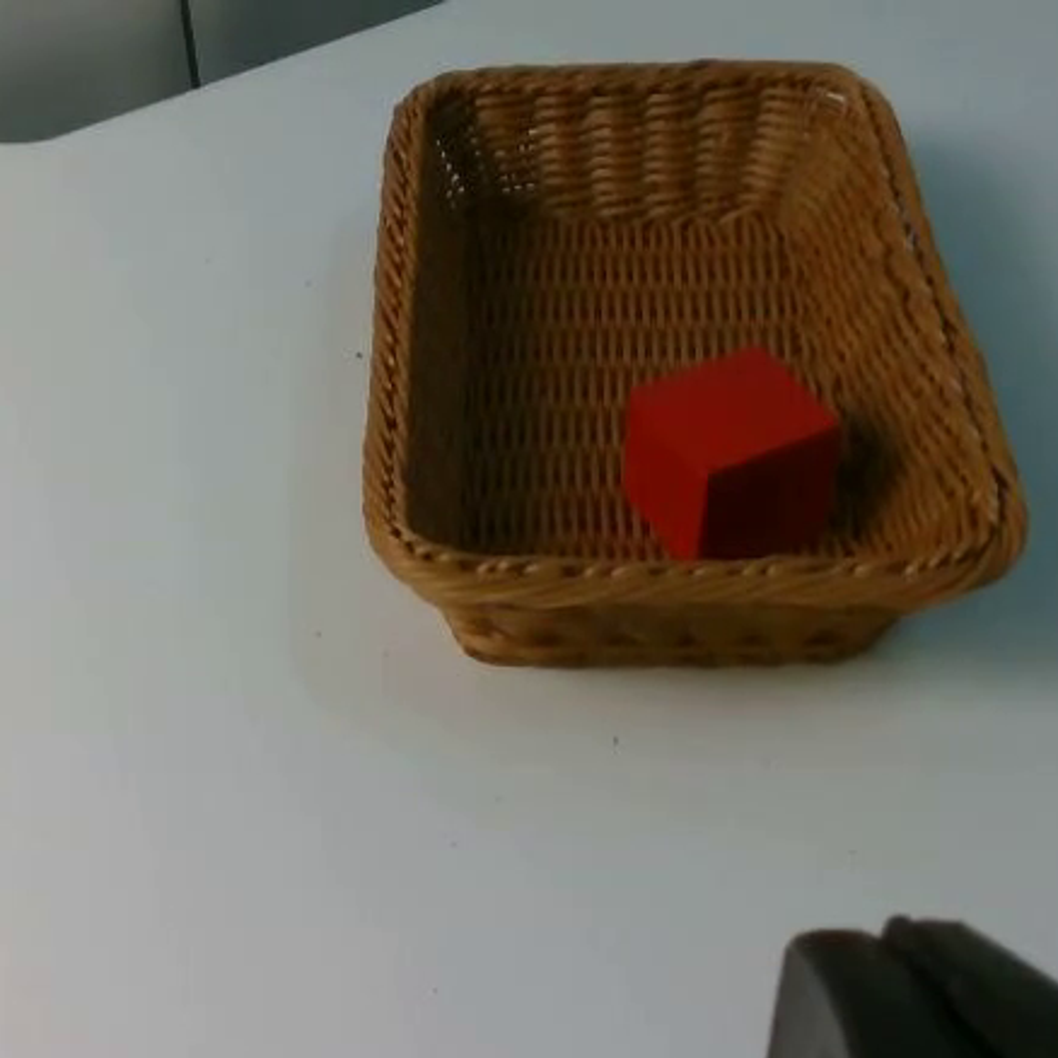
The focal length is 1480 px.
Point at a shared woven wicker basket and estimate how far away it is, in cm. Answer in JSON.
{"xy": [399, 363], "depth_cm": 51.4}
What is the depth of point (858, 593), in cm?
43.5
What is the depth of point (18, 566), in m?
0.542
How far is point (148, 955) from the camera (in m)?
0.437
